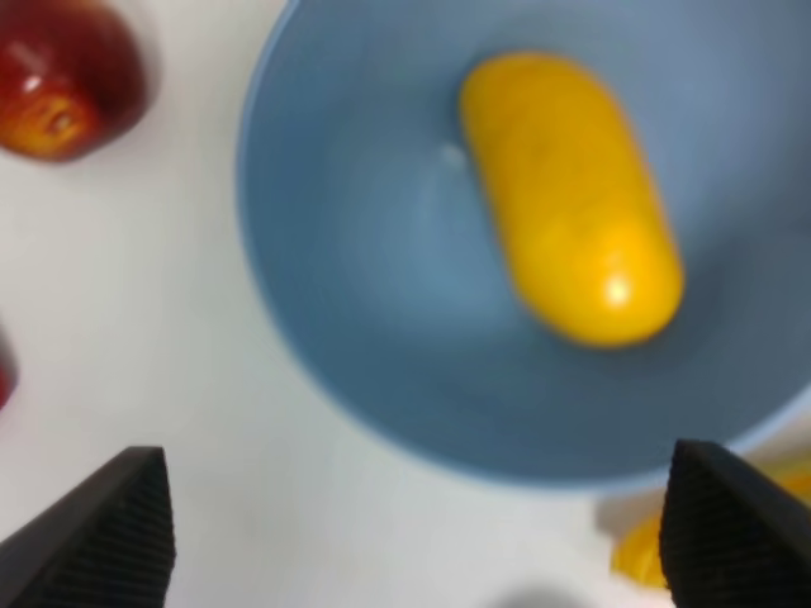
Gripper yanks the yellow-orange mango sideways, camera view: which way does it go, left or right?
left
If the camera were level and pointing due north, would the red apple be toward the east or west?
west
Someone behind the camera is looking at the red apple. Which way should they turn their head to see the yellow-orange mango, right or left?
right
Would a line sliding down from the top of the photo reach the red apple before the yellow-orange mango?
yes
